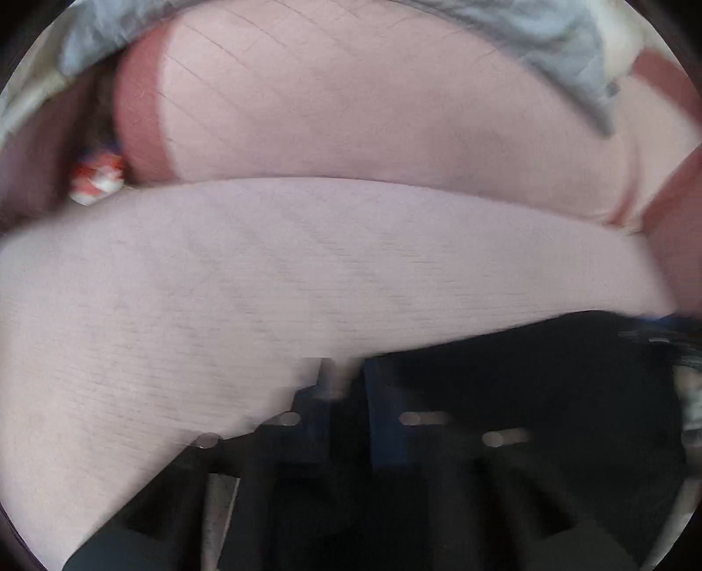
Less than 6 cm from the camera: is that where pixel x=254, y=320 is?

nope

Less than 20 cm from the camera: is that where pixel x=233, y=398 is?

yep

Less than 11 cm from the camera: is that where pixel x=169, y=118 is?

nope

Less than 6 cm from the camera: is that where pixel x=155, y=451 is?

nope

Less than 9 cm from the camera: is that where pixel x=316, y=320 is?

nope

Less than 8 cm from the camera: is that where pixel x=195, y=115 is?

nope

